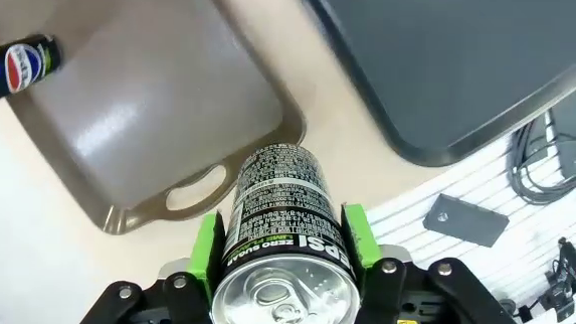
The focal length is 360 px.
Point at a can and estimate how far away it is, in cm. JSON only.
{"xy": [278, 215], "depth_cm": 12.1}
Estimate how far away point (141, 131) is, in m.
0.366
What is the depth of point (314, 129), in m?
0.340
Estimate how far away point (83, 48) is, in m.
0.338
